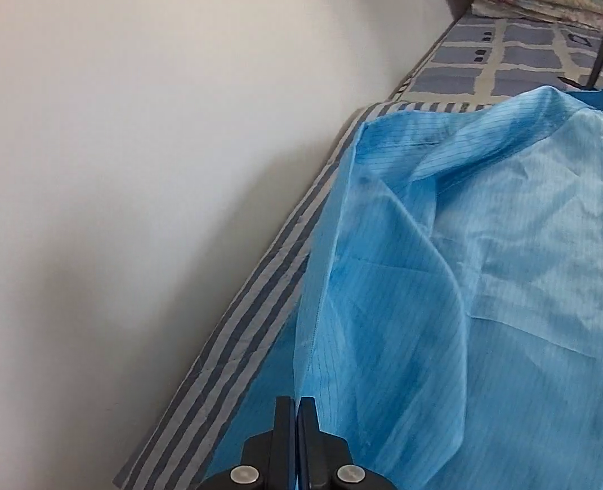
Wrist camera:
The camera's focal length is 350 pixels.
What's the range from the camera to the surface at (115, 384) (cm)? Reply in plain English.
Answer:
The surface at (115, 384) appears at a camera distance of 27.8 cm.
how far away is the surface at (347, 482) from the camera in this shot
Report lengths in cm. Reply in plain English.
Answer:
The z-distance from the camera to the surface at (347, 482) is 6.4 cm.
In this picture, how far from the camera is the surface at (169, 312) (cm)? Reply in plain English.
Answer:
Measured from the camera, the surface at (169, 312) is 32.2 cm away.
